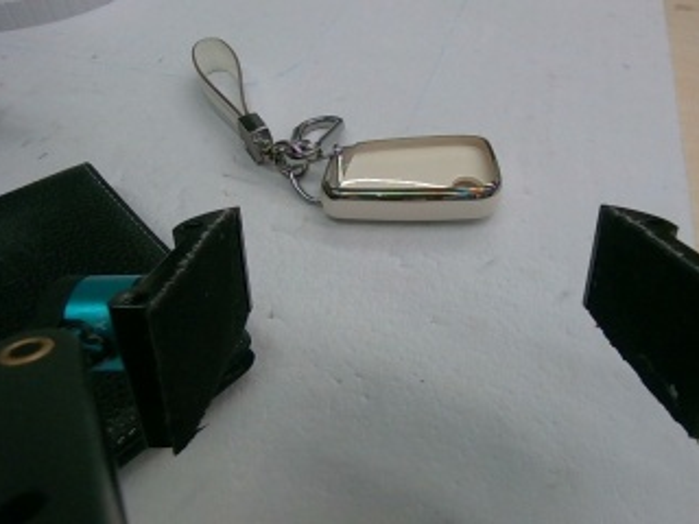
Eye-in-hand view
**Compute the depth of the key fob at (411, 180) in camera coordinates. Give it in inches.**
7.0 in

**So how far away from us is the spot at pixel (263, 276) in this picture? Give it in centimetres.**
16.8 cm

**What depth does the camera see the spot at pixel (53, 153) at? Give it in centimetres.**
21.6 cm

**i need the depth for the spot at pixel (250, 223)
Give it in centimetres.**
18.4 cm

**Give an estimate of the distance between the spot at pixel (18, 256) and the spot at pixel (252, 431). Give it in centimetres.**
9.2 cm

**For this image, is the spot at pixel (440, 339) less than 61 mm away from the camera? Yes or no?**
No

